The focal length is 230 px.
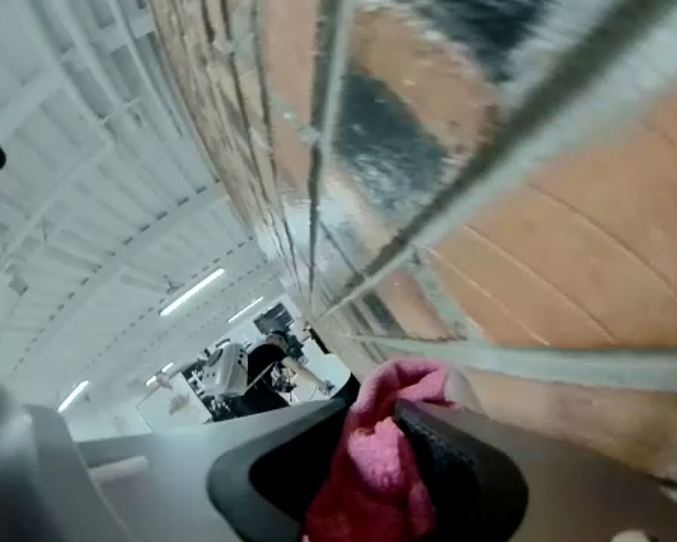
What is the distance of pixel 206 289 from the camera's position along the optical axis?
149.23 inches

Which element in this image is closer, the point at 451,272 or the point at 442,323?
the point at 451,272

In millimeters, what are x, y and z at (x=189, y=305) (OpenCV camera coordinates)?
(-2673, 571, 3789)

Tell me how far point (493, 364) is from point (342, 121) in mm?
114

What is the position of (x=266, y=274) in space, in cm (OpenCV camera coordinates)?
(-140.8, 4.8, 447.1)

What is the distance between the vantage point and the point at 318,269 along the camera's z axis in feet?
0.954

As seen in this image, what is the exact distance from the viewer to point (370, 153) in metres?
0.076

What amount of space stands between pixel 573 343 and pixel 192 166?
2.494m

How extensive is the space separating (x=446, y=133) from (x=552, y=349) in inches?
2.64

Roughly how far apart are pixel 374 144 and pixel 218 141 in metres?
0.532

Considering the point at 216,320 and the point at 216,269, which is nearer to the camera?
the point at 216,269

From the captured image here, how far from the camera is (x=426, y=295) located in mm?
98

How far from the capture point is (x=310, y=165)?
0.125 meters

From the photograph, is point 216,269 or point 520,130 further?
point 216,269

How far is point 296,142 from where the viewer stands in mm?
122

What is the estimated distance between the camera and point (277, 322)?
16.359ft

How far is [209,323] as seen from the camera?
4535mm
